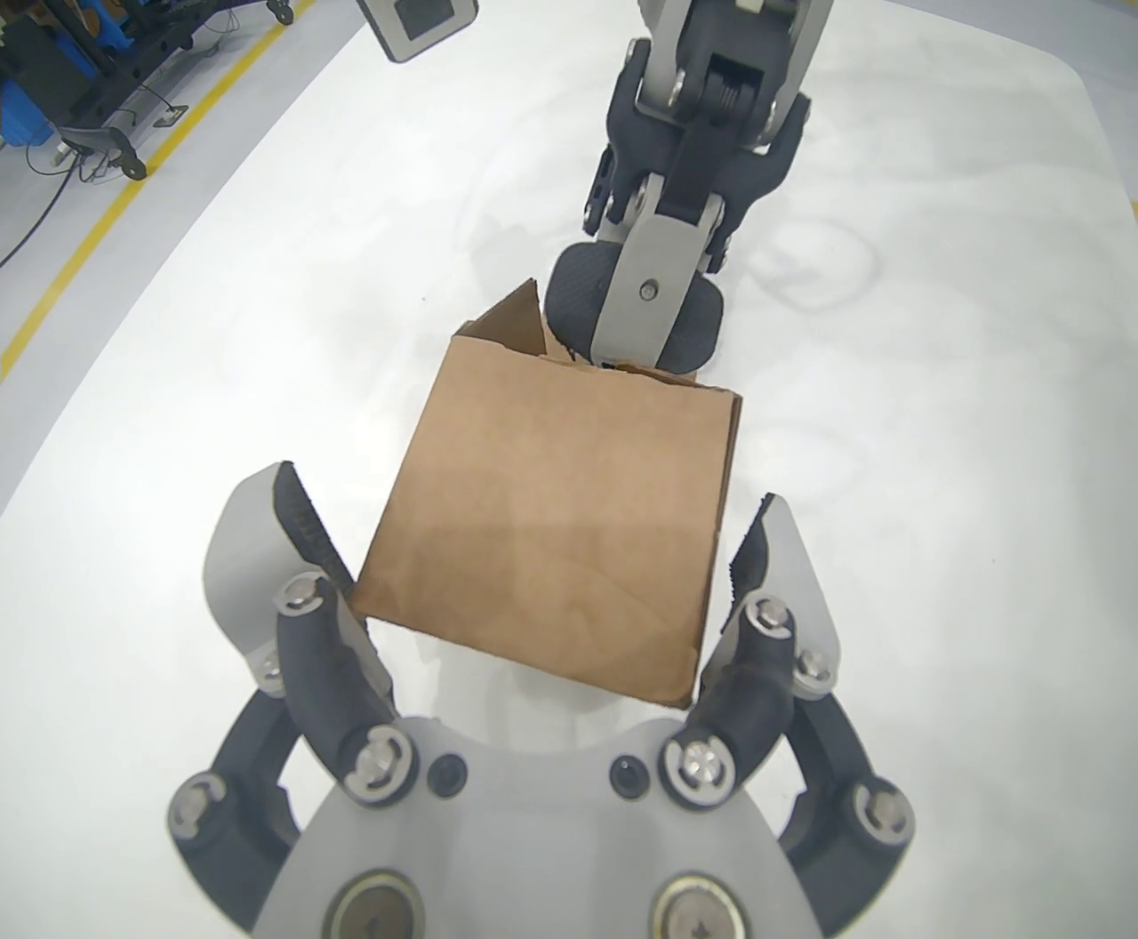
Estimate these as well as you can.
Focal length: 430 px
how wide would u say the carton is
approx. 7.9 centimeters
